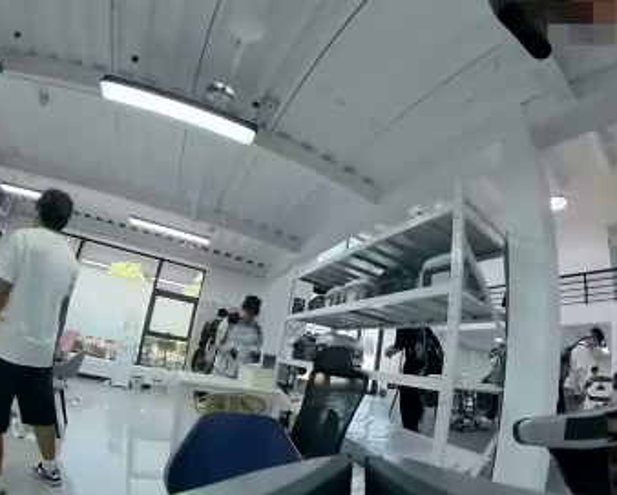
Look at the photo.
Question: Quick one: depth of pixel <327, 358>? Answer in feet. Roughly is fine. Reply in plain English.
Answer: Pixel <327, 358> sits 5 feet from the camera.

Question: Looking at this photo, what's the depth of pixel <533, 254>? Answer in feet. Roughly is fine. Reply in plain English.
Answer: Relative to the camera, pixel <533, 254> sits at a depth of 4 feet.

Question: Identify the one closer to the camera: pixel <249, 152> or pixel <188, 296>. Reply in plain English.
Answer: The nearer to the camera, of pixel <249, 152> and pixel <188, 296>, is pixel <249, 152>.

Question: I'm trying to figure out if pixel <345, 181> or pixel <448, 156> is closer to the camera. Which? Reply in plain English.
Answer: Looking at pixel <345, 181> and pixel <448, 156>, the camera sits closer to pixel <448, 156>.

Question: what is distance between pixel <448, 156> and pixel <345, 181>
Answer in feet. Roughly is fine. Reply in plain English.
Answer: Measured point to point, pixel <448, 156> and pixel <345, 181> are 3 feet apart.

